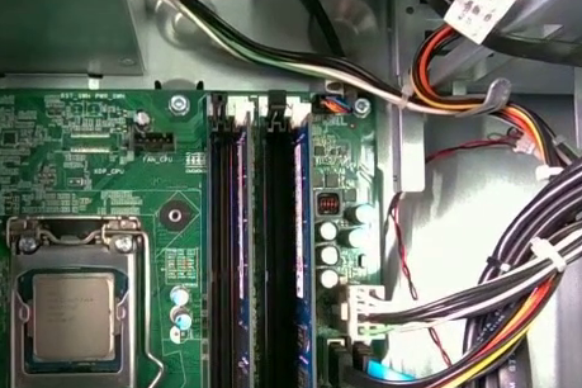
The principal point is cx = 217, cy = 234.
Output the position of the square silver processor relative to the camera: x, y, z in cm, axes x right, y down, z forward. (-5.3, 3.1, 18.6)
